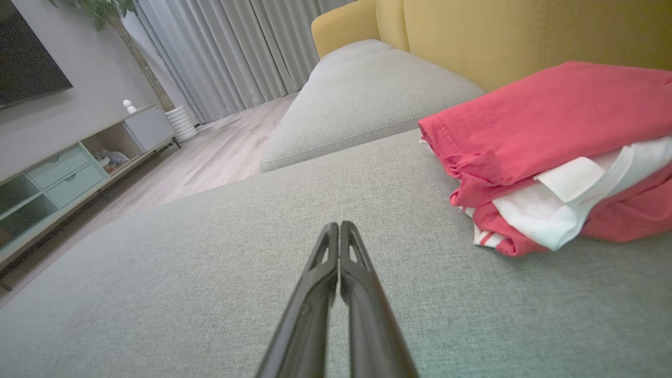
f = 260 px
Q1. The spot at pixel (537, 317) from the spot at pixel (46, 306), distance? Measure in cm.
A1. ~49.5 centimeters

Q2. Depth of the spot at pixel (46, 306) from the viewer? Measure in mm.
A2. ~300 millimeters

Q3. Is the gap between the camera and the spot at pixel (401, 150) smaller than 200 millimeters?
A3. No

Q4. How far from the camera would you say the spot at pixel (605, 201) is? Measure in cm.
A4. ~13.9 centimeters

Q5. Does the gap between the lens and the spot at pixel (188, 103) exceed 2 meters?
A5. Yes

